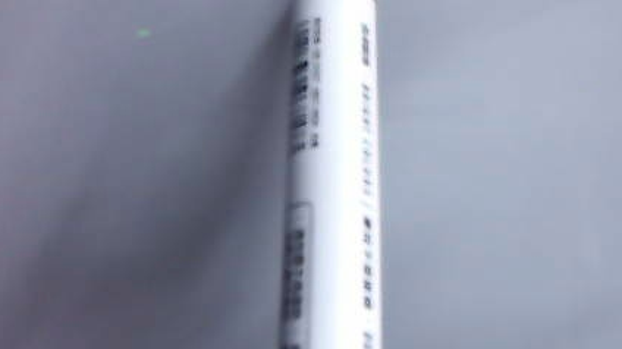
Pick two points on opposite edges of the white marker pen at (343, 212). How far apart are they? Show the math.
Real size ≈ 1.5 cm
Edges: (287, 212), (379, 213)
Apparent size = √((379 − 287)² + (213 − 212)²) = 92 px
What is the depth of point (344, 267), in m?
0.098
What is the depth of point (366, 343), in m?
0.096
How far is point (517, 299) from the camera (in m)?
0.185
